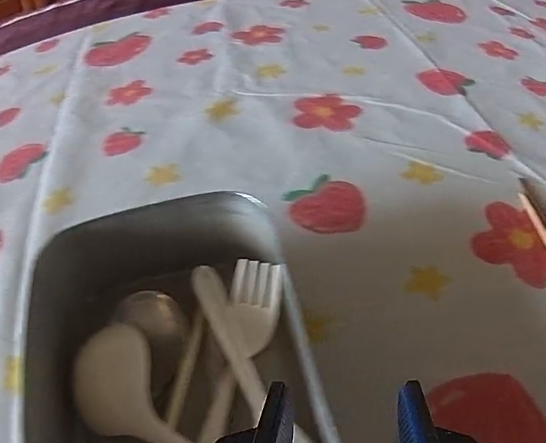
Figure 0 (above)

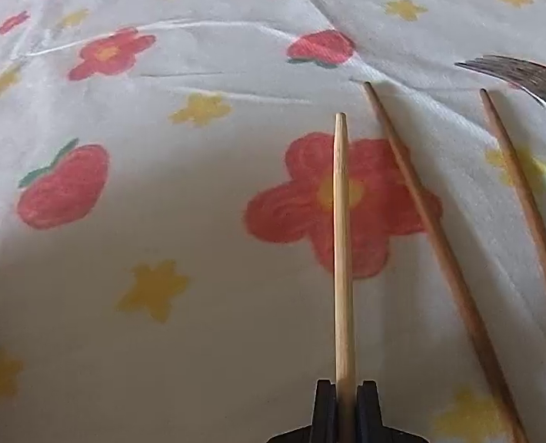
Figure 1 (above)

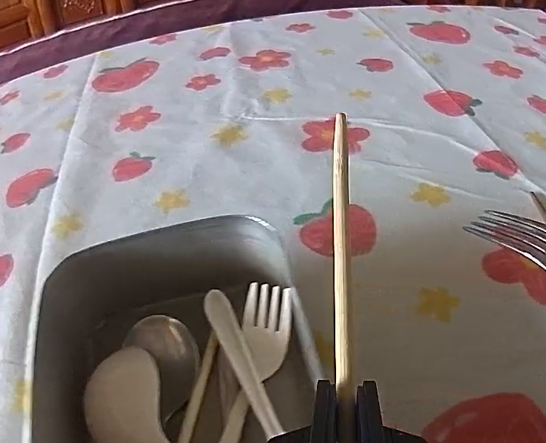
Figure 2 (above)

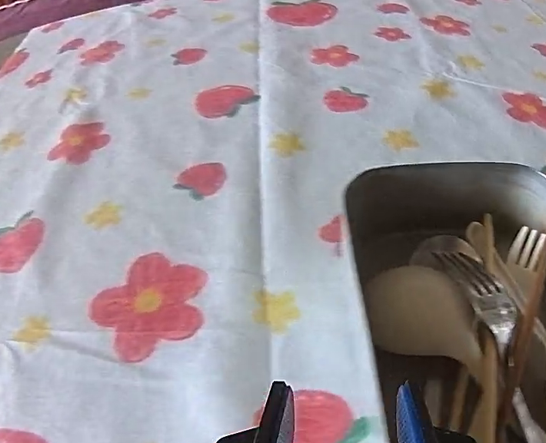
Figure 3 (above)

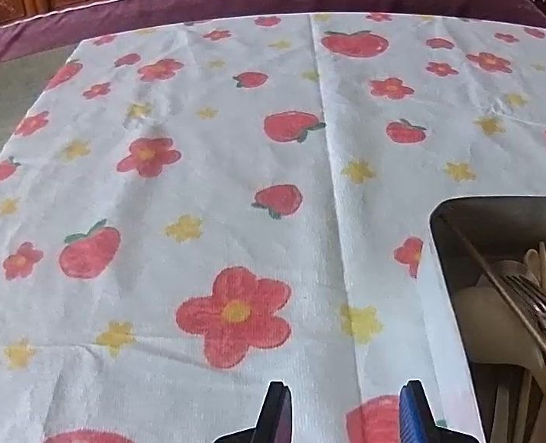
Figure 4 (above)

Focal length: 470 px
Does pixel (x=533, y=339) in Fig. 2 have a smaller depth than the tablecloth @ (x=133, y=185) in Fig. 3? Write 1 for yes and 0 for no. 1
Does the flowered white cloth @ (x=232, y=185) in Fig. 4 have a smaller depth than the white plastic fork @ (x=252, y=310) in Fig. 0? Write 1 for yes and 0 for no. 0
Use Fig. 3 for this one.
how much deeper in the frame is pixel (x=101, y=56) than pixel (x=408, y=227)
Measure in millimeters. 216 millimeters
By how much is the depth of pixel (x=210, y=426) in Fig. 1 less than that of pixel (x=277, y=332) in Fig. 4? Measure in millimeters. 136 millimeters
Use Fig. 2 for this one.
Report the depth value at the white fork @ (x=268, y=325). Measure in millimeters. 232 millimeters
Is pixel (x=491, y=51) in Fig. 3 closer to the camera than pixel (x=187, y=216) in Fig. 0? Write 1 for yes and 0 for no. 0
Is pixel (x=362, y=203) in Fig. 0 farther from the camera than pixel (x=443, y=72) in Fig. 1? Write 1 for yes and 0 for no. 1
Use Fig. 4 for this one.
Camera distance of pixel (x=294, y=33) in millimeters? 561 millimeters
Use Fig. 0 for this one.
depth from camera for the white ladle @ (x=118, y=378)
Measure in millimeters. 195 millimeters
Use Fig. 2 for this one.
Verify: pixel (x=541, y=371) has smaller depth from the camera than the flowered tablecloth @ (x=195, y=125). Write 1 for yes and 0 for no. 1
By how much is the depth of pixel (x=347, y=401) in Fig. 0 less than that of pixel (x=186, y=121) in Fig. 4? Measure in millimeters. 224 millimeters
